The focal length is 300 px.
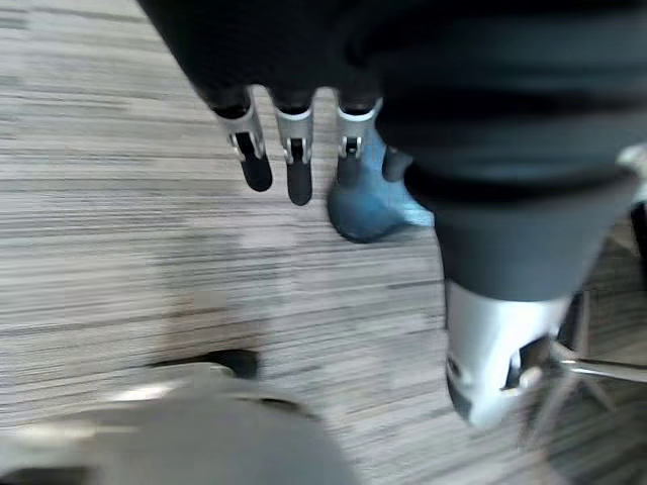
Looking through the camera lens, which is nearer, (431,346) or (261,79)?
(261,79)

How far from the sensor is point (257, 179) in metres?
0.162

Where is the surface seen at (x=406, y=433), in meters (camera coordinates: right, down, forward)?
(0.149, 0.369, 0.613)

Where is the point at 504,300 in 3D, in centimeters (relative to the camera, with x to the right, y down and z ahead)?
(3.5, 1.0, 6.1)

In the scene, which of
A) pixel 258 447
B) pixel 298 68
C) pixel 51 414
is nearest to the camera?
pixel 298 68

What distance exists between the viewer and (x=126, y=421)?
171 mm

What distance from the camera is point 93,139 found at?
0.516 meters

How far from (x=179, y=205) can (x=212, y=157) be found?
0.112 meters

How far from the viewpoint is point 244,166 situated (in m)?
0.152

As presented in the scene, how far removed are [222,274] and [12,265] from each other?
0.976 feet

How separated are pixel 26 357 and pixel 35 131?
13.89 inches

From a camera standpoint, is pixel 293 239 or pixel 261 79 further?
pixel 293 239

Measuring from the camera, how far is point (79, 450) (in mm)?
152

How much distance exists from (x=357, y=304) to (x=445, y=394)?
0.279 m

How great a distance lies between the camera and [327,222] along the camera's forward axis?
0.631m

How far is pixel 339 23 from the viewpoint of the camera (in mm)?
53

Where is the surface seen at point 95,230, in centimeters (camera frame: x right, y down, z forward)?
(-38.3, -3.1, 49.4)

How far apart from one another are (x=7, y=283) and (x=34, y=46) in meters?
0.403

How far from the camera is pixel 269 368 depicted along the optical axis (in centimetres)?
54.4

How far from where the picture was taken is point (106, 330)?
0.476 meters

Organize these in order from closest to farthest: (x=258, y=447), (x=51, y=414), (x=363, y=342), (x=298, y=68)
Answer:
(x=298, y=68) → (x=258, y=447) → (x=51, y=414) → (x=363, y=342)

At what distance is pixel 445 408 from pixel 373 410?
171 millimetres

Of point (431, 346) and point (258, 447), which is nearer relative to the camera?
point (258, 447)
